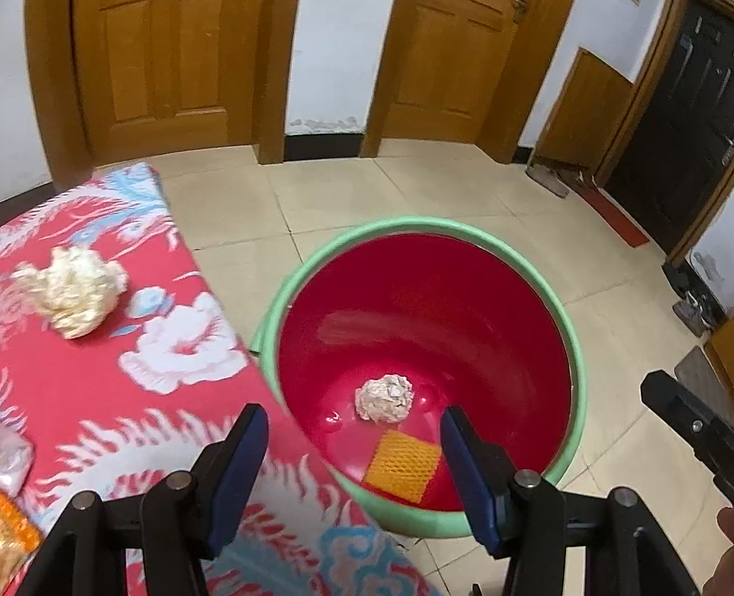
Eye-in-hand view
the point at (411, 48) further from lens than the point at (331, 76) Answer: Yes
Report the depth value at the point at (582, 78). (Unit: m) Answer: 1.47
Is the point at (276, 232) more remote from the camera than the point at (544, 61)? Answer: No
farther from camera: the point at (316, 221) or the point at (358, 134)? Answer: point at (358, 134)
